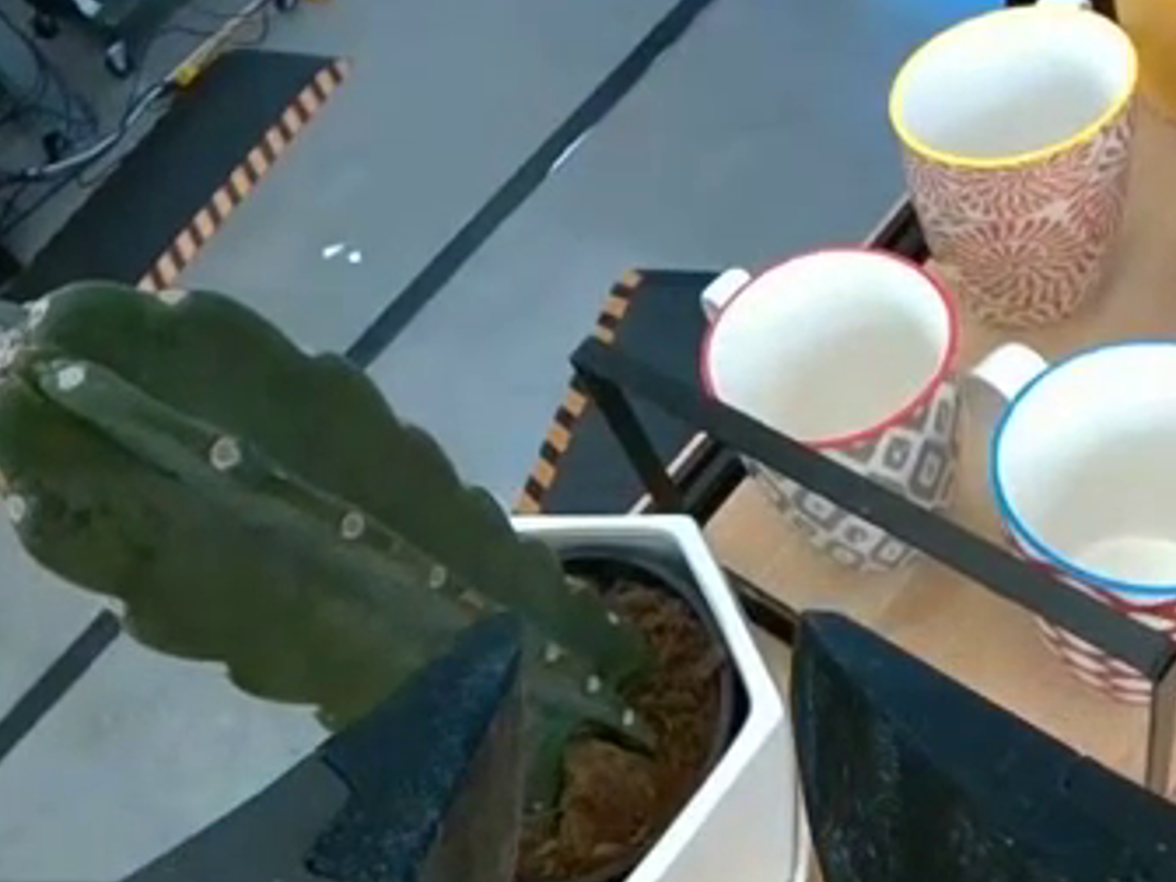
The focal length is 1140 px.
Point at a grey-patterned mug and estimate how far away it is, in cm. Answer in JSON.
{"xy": [831, 341], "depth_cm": 40.5}
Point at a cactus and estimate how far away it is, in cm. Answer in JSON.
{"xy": [225, 484], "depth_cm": 20.6}
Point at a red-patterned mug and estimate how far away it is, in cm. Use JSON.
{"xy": [1156, 446], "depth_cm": 34.4}
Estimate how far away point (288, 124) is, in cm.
264.1
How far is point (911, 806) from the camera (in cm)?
7.7
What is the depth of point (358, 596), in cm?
24.2
